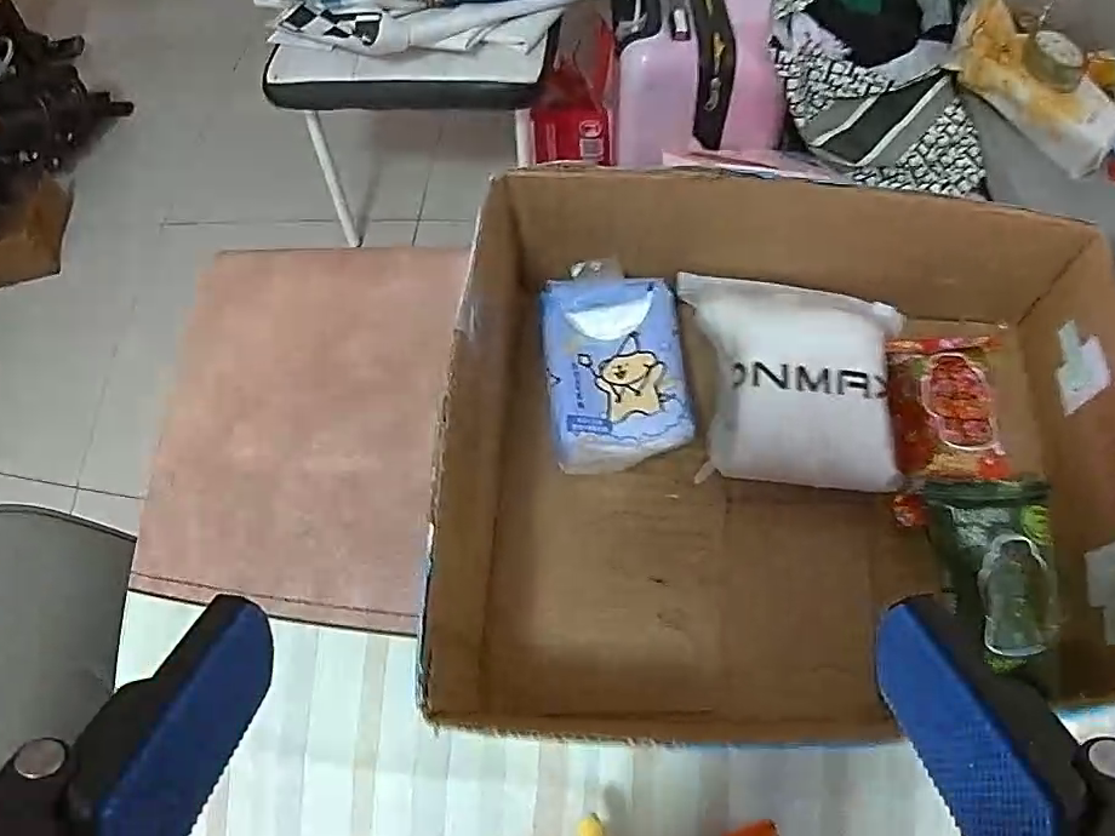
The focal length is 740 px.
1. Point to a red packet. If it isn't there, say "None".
(949,402)
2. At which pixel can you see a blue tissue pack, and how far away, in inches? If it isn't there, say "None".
(618,390), 15.2 inches
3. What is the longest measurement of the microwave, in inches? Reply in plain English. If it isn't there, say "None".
None
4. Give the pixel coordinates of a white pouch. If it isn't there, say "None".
(804,396)
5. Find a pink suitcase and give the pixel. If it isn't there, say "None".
(695,69)
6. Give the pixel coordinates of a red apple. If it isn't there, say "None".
None
